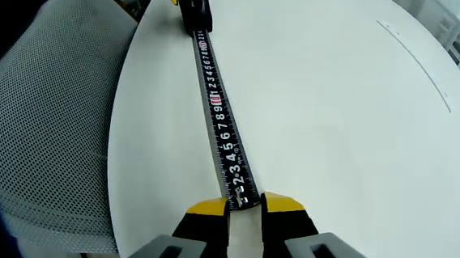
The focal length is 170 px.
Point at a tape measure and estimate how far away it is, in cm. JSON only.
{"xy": [231, 162], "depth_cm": 13.5}
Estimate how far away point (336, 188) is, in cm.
12.6
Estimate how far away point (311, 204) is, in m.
0.122
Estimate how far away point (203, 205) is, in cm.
8.8
